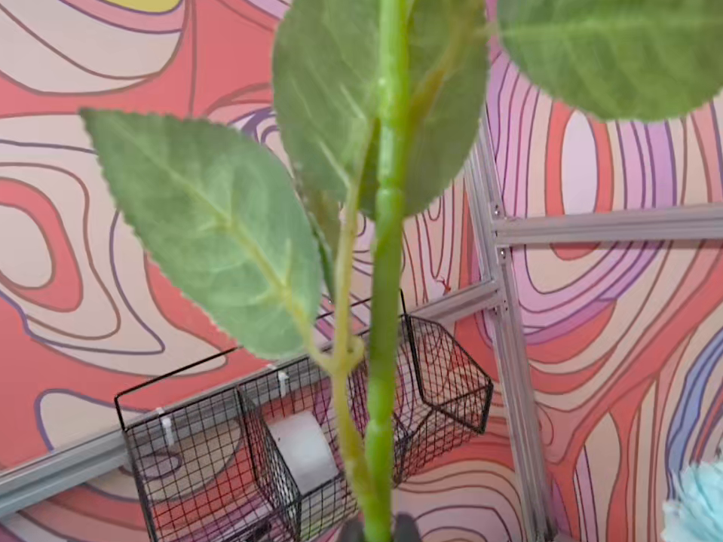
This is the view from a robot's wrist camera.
For the surface at <553, 503> versus the surface at <81, 261>, closer to the camera is the surface at <81, 261>.
Looking at the surface at <73, 193> and the surface at <466, 272>, the camera sits closer to the surface at <73, 193>.
The camera sees the surface at <467, 203> at a depth of 766 mm.
Comparing how far the surface at <4, 302> and the surface at <534, 327> are from the camera, the farther is the surface at <534, 327>.
The vector from the surface at <467, 203> to the surface at <73, 193> has a length of 517 mm.
